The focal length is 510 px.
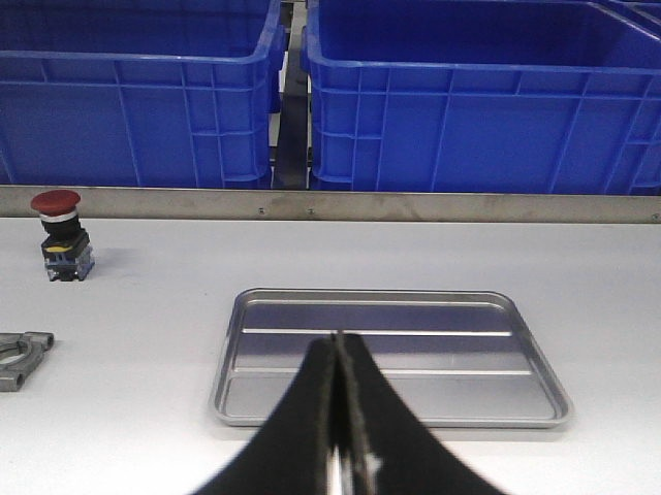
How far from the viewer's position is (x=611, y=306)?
0.456m

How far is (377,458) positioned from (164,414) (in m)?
0.299

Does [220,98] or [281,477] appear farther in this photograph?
[220,98]

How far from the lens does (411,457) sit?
0.069m

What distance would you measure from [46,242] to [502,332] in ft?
1.289

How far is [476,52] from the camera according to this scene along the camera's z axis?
0.807 m

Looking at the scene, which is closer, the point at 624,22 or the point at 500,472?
the point at 500,472

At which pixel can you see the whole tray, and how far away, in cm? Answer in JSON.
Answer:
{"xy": [389, 357], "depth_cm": 38.2}

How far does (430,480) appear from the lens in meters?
0.063

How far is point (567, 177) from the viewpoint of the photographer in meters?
0.581

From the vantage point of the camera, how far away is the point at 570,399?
0.356 meters

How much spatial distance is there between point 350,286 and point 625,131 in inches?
13.50

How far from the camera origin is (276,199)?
57.9 cm

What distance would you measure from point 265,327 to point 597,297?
11.89 inches

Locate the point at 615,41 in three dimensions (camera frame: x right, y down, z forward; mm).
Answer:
(382, -258, 682)

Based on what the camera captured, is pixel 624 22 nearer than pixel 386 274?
No

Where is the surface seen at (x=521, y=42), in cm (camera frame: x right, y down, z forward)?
(30.2, -30.1, 79.9)

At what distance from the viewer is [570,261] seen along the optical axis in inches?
20.58
